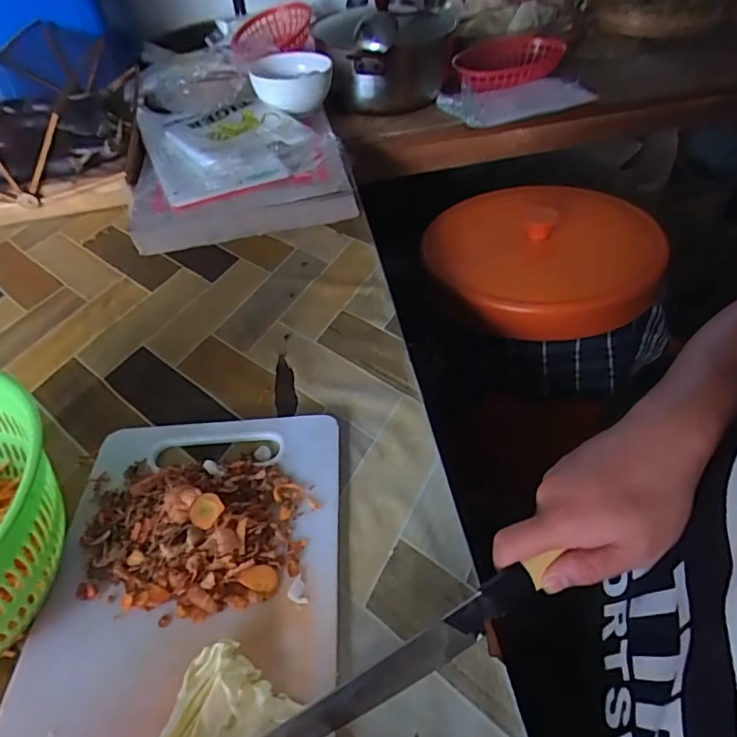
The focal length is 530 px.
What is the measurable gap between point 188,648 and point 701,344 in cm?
38.4

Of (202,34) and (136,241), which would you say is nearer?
(136,241)

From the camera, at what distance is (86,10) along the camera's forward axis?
0.841 m

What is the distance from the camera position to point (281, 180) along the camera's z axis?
68.8 cm

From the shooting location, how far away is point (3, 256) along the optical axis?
0.663 m

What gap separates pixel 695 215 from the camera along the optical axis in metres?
1.326

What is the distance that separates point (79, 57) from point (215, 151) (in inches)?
15.28

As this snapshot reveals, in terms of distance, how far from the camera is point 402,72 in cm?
81.4

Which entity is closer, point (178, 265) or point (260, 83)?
point (178, 265)

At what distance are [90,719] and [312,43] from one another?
36.80 inches

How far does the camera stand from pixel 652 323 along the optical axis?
704mm

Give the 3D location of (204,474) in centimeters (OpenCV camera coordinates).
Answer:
(-12.6, 8.1, 40.6)

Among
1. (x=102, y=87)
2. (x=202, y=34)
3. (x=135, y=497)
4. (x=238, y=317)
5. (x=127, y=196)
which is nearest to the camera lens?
(x=135, y=497)

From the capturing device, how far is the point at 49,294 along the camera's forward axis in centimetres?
61.1

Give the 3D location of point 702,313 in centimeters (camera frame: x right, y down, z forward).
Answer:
(92.1, -15.1, 146.3)

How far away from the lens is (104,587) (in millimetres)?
360

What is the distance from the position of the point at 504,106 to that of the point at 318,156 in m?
0.350

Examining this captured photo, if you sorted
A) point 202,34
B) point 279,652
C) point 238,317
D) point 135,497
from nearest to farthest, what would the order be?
point 279,652, point 135,497, point 238,317, point 202,34

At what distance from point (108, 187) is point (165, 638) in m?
0.594

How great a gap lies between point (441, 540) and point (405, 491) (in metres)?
0.045

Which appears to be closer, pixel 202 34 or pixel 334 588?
pixel 334 588

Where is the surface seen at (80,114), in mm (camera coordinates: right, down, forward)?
(-427, -378, 788)

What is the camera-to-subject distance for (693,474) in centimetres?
28.1
